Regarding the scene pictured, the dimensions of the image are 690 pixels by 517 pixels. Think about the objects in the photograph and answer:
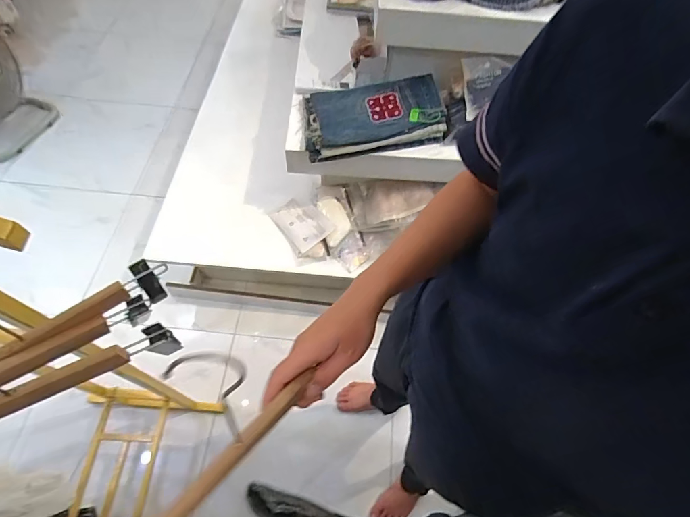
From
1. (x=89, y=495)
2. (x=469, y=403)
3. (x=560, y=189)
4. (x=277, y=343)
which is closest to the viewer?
(x=560, y=189)

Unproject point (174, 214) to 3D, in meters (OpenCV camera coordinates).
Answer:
(-0.559, -0.145, 1.295)

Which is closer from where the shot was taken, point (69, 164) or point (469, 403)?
point (469, 403)

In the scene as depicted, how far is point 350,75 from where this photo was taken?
1.286 m

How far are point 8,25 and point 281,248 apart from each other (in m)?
1.964

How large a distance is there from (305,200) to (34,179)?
1228 millimetres

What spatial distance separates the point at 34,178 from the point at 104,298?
168.1cm

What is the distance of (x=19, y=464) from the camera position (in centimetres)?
115.1

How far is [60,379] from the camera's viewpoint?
0.391m

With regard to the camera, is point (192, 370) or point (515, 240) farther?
point (192, 370)

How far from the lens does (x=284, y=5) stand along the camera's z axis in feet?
6.103

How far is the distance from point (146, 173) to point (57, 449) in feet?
3.887

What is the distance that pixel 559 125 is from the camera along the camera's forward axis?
26.2 cm

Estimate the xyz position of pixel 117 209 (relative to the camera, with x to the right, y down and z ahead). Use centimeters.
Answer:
(-95.8, -20.6, 166.7)

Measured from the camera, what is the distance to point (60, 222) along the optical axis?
60.41 inches

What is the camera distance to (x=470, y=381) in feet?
1.283

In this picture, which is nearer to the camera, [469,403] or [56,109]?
[469,403]

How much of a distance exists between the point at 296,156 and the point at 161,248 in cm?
50.6

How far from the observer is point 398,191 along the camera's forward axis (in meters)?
1.294

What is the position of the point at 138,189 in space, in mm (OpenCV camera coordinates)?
(-936, -315, 1801)

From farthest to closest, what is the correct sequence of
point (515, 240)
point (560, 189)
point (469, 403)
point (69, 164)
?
point (69, 164)
point (469, 403)
point (515, 240)
point (560, 189)

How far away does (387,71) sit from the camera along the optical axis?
1.221 m

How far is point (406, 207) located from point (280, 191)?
45.0 centimetres
